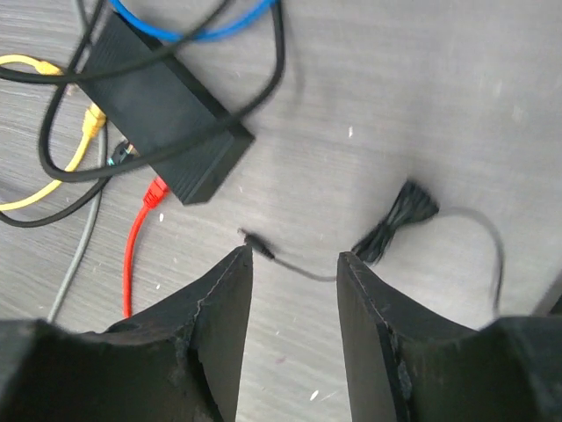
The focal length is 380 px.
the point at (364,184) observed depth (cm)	24.8
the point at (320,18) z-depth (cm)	24.5
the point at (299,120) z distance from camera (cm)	26.1
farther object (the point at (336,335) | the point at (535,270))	point at (336,335)
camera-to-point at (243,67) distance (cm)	27.3
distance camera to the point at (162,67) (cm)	27.1
